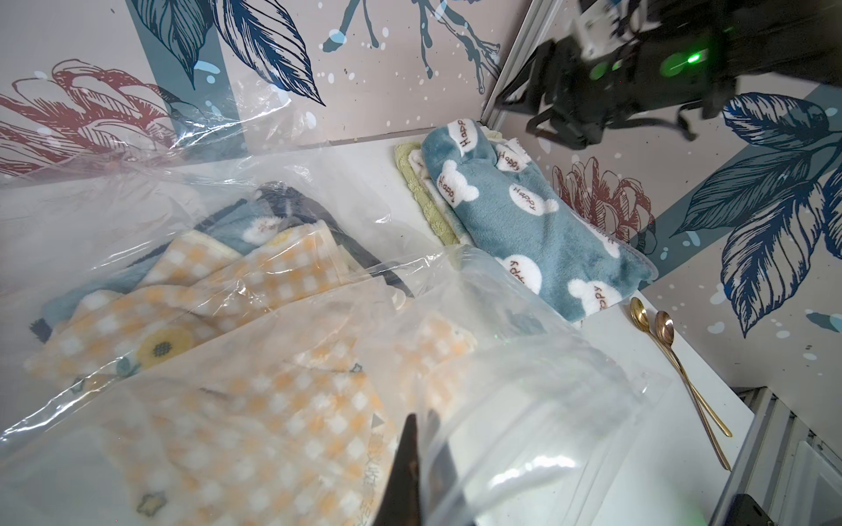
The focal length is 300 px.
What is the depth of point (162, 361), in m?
0.237
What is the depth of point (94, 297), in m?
0.241
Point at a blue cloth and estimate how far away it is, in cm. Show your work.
Pixel: (577, 267)
Edge pixels: (430, 133), (616, 302)
Apparent size = sqrt((616 - 430)^2 + (302 - 133)^2) = 251 px
Physical size: about 32.8 cm
Depth = focal length * physical size / apparent size = 300 * 32.8 / 251 = 39.2 cm
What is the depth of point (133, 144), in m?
0.399
